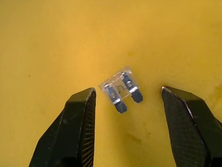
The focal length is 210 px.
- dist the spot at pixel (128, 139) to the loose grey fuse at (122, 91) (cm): 2.4
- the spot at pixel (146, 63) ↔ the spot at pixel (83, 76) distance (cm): 3.7
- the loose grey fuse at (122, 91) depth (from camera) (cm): 10.8
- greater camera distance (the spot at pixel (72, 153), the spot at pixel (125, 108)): spot at pixel (125, 108)
